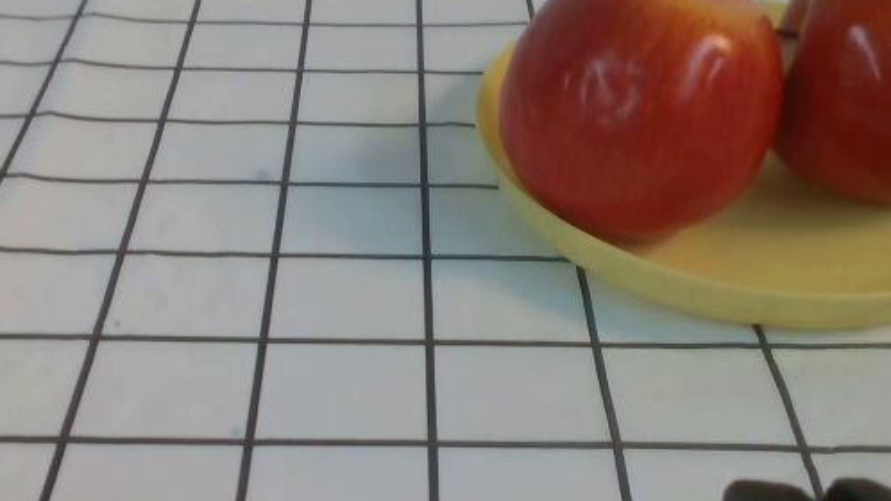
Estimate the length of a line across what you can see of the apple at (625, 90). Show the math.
Physical size ≈ 7.9 cm
Opposite edges: (519, 37), (760, 158)
Apparent size = √((760 - 519)² + (158 - 37)²) = 270 px
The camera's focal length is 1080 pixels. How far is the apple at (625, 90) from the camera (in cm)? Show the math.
Depth = focal length · physical size / apparent size = 1080 · 7.9 / 270 = 31.6 cm
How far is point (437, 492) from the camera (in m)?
0.273
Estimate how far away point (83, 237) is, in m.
0.351
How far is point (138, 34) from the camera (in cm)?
45.5
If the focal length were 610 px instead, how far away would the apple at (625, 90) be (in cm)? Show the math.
Depth = focal length · physical size / apparent size = 610 · 7.9 / 270 = 17.8 cm
